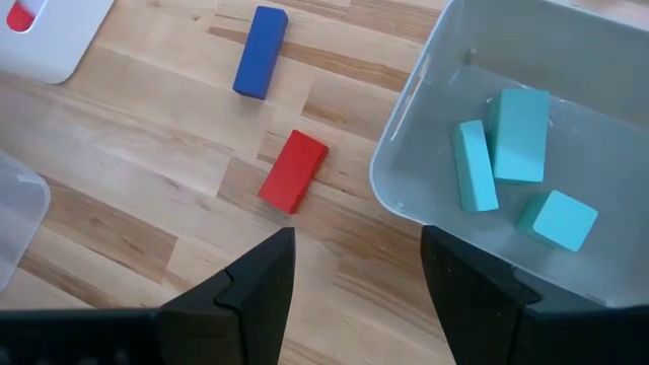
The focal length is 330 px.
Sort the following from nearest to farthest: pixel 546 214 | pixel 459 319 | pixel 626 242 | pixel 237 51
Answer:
pixel 459 319
pixel 546 214
pixel 626 242
pixel 237 51

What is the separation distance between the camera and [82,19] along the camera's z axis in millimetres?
300

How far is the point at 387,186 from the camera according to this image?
25.9cm

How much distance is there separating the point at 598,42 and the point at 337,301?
23.7 cm

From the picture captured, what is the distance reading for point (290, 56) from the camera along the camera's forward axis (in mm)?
285

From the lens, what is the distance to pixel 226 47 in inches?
11.63

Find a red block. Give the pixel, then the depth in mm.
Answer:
[292, 171], 257 mm

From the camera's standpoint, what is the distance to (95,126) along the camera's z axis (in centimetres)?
30.9

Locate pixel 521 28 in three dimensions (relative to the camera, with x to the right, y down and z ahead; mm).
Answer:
(116, -94, 198)

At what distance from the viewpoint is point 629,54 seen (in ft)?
0.59

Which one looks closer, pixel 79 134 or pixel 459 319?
pixel 459 319

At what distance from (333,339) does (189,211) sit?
16.1 cm

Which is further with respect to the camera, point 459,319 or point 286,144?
point 286,144

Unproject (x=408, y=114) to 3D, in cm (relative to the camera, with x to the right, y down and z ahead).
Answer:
(6.0, -5.4, 25.7)

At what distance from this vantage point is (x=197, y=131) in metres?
0.29

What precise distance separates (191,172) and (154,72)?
104 mm

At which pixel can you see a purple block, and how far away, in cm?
[261, 51], 27.3 cm

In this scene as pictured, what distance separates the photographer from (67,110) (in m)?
0.32

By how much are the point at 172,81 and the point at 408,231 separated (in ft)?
0.81

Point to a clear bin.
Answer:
(426, 92)
